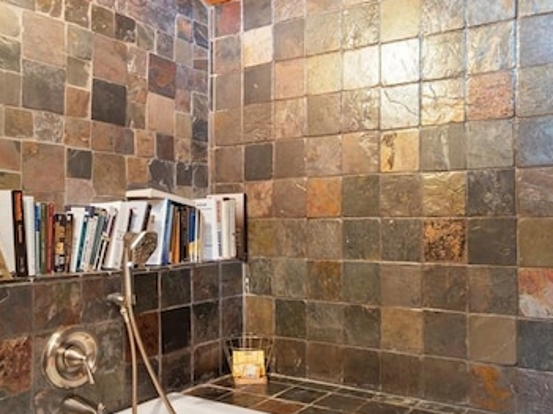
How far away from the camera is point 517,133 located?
1.41 meters

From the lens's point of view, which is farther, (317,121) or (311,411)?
(317,121)

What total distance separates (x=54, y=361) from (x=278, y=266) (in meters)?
0.85

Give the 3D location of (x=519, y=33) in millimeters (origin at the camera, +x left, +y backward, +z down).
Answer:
(-721, -1417, -514)

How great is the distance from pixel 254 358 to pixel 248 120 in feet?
3.03

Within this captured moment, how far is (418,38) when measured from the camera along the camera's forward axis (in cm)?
159

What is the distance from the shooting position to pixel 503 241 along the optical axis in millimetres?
1434

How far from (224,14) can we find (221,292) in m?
1.14

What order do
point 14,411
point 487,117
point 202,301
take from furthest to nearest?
point 202,301, point 487,117, point 14,411

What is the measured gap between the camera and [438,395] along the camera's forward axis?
1537mm

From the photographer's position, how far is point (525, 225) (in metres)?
1.40

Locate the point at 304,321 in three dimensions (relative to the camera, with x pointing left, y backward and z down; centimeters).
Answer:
(-11, -183, 43)

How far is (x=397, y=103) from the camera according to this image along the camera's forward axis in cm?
162

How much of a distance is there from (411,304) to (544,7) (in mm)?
984

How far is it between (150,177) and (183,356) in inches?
25.8

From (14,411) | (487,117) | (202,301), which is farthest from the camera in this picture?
(202,301)

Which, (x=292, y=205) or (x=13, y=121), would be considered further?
(x=292, y=205)

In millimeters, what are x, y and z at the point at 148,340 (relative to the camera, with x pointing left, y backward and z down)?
(400, -1565, 423)

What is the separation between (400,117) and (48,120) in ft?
3.66

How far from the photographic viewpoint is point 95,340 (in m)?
1.41

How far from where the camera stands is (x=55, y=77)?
1.54 metres

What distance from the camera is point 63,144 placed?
5.12 ft
